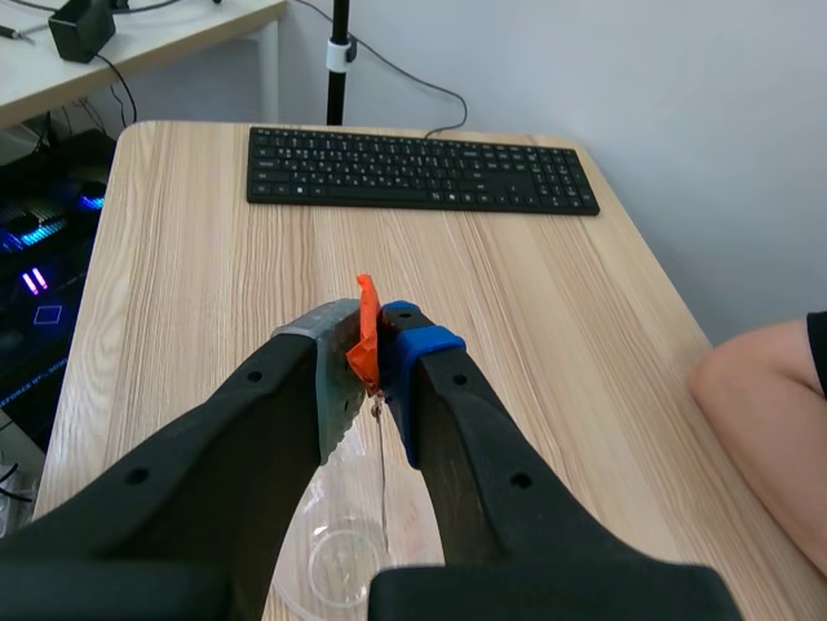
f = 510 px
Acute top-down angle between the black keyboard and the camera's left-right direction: 8 degrees
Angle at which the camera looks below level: 51 degrees
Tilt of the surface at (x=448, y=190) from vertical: 85 degrees
